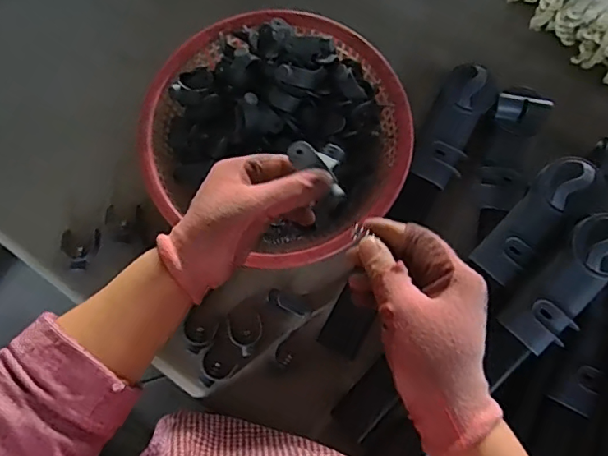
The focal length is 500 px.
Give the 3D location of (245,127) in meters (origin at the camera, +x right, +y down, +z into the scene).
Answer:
(-0.069, -0.118, 0.588)

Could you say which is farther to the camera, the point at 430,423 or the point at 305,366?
the point at 305,366

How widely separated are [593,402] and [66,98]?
0.780 m

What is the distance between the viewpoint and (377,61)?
595 mm

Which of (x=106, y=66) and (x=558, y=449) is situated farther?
(x=106, y=66)

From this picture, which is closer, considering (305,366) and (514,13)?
(305,366)

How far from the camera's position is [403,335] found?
309mm

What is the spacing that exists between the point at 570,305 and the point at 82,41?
72.4 centimetres

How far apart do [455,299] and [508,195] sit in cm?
34.2

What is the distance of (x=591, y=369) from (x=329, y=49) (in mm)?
451

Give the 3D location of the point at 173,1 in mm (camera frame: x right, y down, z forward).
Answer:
(-193, -336, 737)

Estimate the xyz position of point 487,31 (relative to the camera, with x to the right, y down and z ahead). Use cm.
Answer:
(26.3, -28.1, 71.7)

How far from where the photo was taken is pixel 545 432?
1.764 feet

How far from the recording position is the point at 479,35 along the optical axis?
718 mm

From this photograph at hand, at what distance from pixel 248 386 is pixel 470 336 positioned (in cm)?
34.4

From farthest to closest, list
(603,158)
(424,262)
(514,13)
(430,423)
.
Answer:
(514,13)
(603,158)
(424,262)
(430,423)

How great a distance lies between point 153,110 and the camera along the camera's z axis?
1.858ft

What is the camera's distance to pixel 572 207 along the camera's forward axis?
21.32 inches

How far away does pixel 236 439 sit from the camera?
0.523m

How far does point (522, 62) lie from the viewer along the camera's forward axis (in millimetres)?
712

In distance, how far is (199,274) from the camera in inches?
14.26

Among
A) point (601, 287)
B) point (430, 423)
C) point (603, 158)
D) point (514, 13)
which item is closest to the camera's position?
point (430, 423)

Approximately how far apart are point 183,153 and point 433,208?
1.027ft
